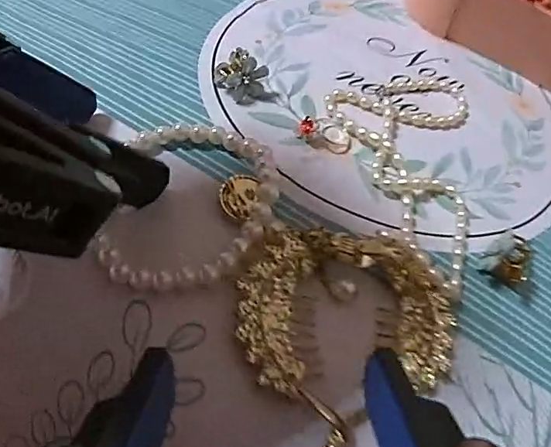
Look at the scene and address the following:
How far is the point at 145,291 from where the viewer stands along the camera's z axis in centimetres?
14.9

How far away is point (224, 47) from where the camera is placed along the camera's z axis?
22.7cm

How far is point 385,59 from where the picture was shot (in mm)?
237

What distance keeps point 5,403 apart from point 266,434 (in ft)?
0.266

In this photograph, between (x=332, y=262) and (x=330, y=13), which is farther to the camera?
(x=330, y=13)

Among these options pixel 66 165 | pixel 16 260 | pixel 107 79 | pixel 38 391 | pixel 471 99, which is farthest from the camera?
pixel 471 99

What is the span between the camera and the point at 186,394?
13.2 centimetres

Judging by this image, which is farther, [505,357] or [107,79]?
[107,79]

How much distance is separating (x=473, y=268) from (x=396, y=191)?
43 millimetres

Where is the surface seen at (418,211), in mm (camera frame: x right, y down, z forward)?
(56, -5, 181)

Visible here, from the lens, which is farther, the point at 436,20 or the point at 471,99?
the point at 436,20

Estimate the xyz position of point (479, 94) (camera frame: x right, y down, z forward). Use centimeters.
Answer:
(10.9, -7.0, 23.1)

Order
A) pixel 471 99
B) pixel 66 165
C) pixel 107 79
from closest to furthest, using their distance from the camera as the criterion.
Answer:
pixel 66 165
pixel 107 79
pixel 471 99

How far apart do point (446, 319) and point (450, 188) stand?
6.1cm

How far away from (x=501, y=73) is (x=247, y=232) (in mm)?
193

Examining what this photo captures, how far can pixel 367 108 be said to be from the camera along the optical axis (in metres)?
0.210

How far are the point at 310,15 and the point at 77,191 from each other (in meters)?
0.211

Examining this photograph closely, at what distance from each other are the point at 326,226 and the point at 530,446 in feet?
0.355

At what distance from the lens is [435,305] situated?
5.90 inches

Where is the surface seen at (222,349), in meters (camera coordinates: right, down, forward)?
(-0.016, 0.039, 0.141)

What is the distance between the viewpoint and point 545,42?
8.91 inches

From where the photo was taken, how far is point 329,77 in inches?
8.71

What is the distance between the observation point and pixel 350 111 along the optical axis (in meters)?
0.208
